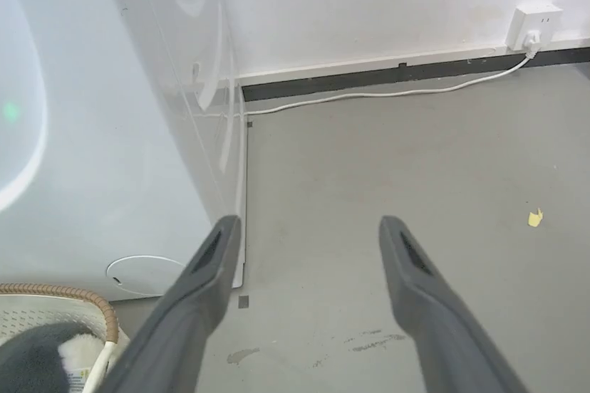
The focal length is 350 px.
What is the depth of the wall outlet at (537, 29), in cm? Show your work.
True size ≈ 10.2 cm
Opposite edges: (511, 21), (552, 34)
Size in the image = √((552 - 511)² + (34 - 21)²) = 43 px
Depth = focal length × true size / size in the image = 350 × 10.2 / 43 = 83.0 cm
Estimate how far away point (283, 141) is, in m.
0.79
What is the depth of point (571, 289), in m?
0.51
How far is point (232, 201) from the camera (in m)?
0.54
